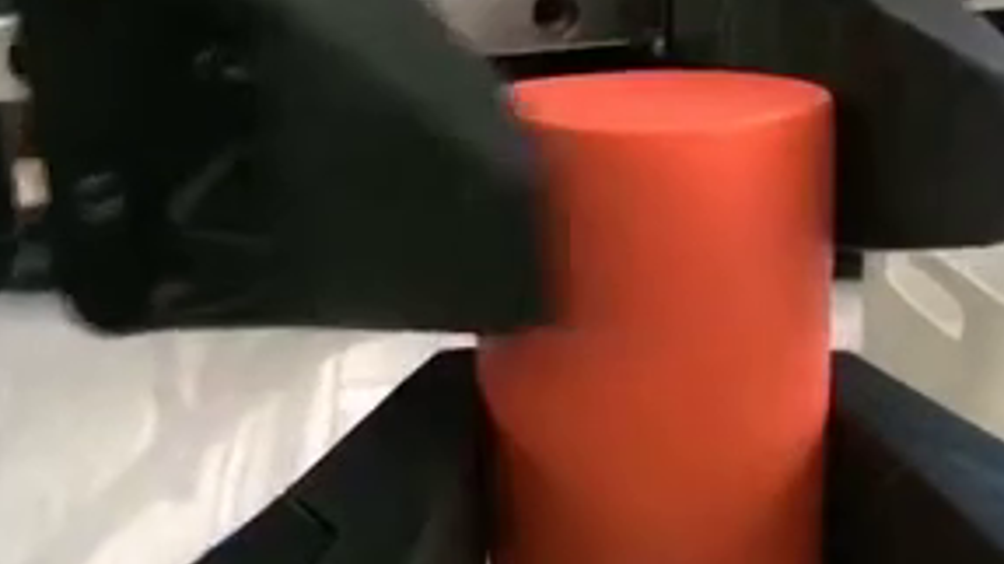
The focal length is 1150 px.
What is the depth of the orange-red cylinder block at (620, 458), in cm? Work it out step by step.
Actual span ≈ 2.6 cm
Endpoints: (499, 455), (820, 464)
Span in pixels = sqrt((820 - 499)^2 + (464 - 455)^2) = 321 px
Distance from the camera = focal length * actual span / span in pixels = 1150 * 2.6 / 321 = 9.3 cm
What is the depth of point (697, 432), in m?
0.086
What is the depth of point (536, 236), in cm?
7.0
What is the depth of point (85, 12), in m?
0.113
